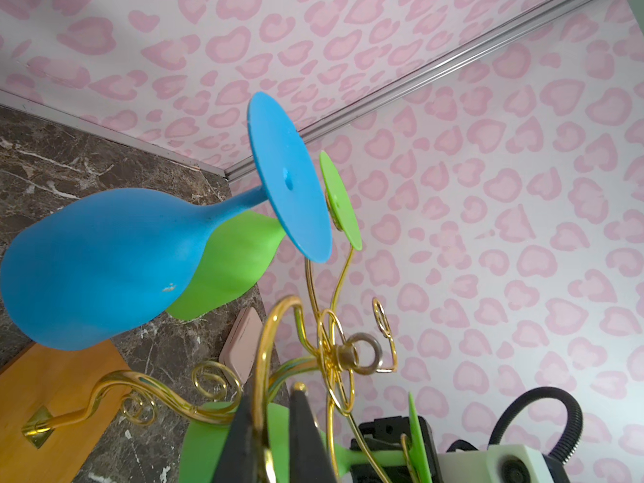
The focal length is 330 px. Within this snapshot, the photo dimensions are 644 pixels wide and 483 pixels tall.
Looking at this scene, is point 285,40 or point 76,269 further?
point 285,40

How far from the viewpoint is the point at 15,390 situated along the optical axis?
26.5 cm

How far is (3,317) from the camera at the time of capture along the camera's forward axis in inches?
11.23

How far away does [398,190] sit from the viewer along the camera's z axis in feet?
2.784

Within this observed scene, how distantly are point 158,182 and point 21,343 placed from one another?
1.145ft

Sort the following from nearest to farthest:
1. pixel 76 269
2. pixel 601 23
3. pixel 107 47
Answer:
1. pixel 76 269
2. pixel 107 47
3. pixel 601 23

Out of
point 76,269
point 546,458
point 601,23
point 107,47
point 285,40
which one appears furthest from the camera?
point 601,23

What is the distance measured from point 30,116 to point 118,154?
138mm

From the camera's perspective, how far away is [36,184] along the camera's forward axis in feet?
1.153

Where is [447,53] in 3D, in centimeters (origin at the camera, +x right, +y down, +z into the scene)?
(28.0, -40.4, 78.2)

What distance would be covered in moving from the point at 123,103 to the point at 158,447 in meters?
0.486

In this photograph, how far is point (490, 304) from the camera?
819 mm

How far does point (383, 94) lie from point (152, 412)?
778 mm

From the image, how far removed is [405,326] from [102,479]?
68.4 centimetres

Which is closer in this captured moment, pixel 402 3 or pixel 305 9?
pixel 305 9

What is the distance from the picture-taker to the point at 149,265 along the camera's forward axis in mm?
151

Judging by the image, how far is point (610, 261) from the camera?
773mm

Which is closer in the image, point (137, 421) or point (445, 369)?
point (137, 421)

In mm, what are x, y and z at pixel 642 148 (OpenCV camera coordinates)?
(626, -176, 753)

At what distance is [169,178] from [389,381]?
69.5cm

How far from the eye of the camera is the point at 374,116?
850 mm

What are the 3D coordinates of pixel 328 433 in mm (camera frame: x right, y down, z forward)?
(2, 105, 200)

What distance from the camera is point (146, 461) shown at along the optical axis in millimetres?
398
